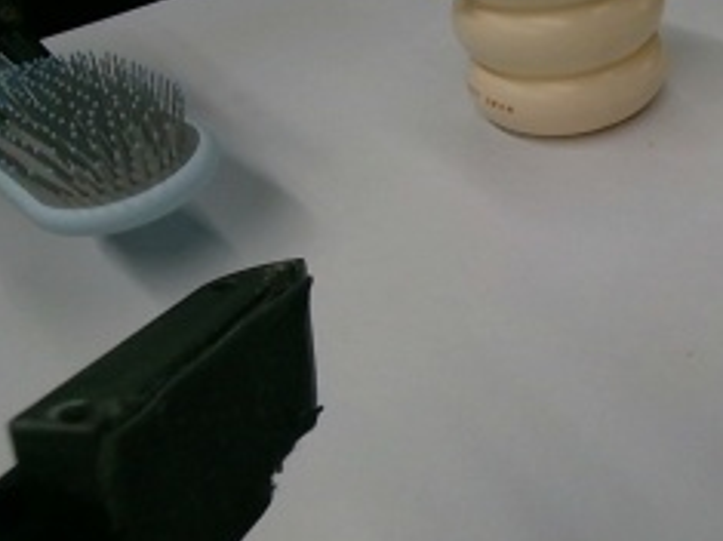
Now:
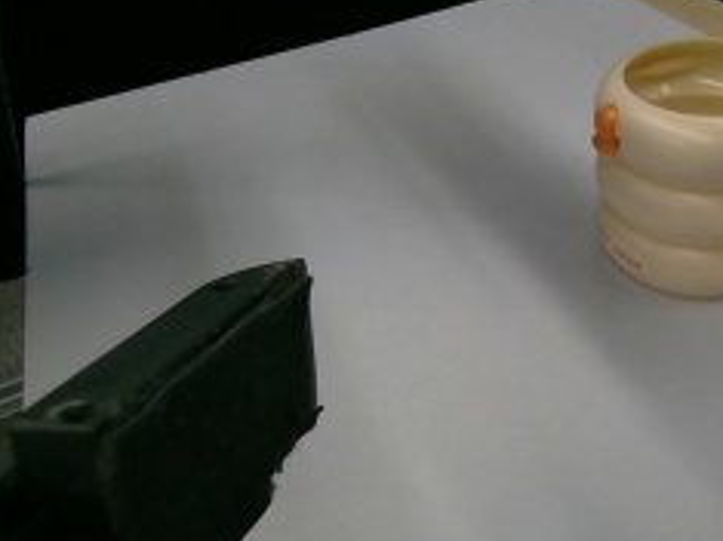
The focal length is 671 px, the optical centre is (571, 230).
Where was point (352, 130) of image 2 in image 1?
[209, 63]
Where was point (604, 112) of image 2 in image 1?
out of view
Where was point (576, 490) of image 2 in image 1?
[472, 314]
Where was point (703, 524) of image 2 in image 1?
[601, 315]
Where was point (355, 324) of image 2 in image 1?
[227, 222]
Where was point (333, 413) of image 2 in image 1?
hidden
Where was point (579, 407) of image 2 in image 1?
[469, 246]
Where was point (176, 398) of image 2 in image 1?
on the gripper
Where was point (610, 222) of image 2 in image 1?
[478, 76]
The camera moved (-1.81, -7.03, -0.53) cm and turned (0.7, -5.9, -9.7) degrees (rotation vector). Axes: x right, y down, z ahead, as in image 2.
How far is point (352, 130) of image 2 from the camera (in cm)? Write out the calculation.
Match in image 1: (209, 63)
Lens distortion: small
Corrected for the turn = (209, 63) rotated by (-0.7, 5.9, 9.7) degrees = (325, 29)
Shift in y = 29 - 130 = -101 px
Pixels from centre = 29 - 230 = -201 px
Depth = (focal length × move down - pixels from centre × move ahead) / shift = (671 × (-7.03) - (-201) × (-0.53)) / (-101) = (-4717.13 - 106.53) / (-101) = -4823.66 / (-101) = 47.8 cm
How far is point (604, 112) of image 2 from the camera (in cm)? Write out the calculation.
Match in image 1: out of view, so can't triangulate
Depth ≈ 29.0 cm
